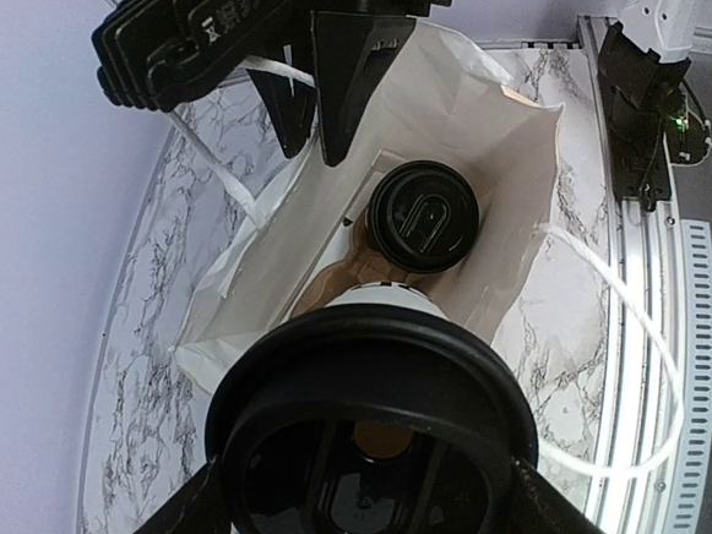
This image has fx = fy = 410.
Input: The point at (587, 496) is how far from the camera? Roughly is fine. Reply in plain English.
Output: Depth: 31 cm.
Input: distance camera the point at (556, 64)
Roughly is fine. Reply in plain English.
Output: Maybe 47 cm.
Input: Tell me: the point at (500, 420) or the point at (4, 219), which is nearer the camera? Reply in plain English.
Output: The point at (500, 420).
Input: Could you work out the distance between the point at (500, 420) and the point at (20, 225)? Roughly is fine. Reply in plain English.
Output: Around 67 cm, point to point.
Input: which is nearer, the point at (669, 369) or the point at (20, 225)
Reply in plain English.
Output: That would be the point at (669, 369).
Input: Is distance camera to the point at (528, 450) smaller than 5 cm? True or false?
Output: false
Input: How far from the point at (669, 369) is the point at (528, 450)? Roughly is fine. Reply in plain English.
Output: 36 cm
Input: How far is it from the point at (556, 64) over to the point at (587, 496)? Roughly is fine. Reply in plain English.
Output: 52 cm
